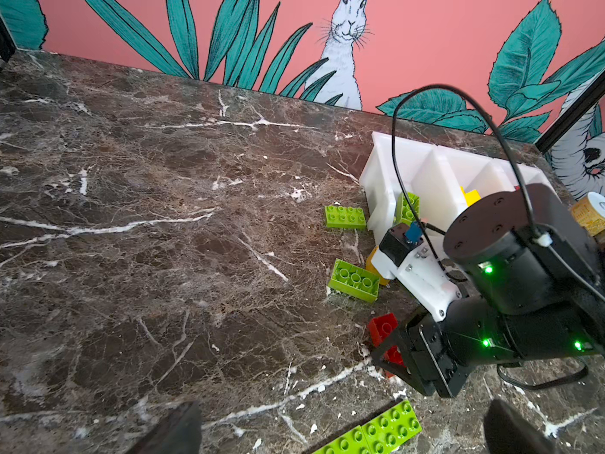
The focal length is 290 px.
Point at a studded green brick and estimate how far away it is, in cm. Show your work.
Position in the image: (355, 281)
Edges: (332, 272), (378, 289)
Size in the image = √((378 − 332)² + (289 − 272)²) = 49 px
Actual size ≈ 6.5 cm
Distance from the camera = focal length × actual size ÷ size in the image = 290 × 6.5 ÷ 49 = 38.5 cm
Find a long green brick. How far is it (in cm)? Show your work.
Position in the image: (341, 216)
Edges: (325, 216), (364, 218)
Size in the image = √((364 − 325)² + (218 − 216)²) = 39 px
Actual size ≈ 6.1 cm
Distance from the camera = focal length × actual size ÷ size in the image = 290 × 6.1 ÷ 39 = 45.4 cm
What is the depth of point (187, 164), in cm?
41.8
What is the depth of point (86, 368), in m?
0.264
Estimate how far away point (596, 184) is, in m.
0.748
